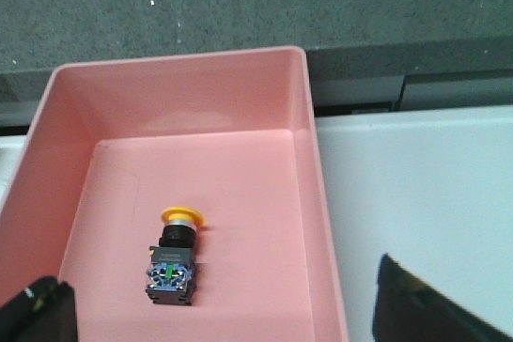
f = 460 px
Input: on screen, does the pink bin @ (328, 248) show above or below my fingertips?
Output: above
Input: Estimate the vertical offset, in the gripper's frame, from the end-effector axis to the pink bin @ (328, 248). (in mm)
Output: 71 millimeters down
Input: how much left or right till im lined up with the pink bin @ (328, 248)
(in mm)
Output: 68 millimeters to the right
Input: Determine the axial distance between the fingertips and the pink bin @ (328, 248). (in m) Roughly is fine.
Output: 0.16 meters
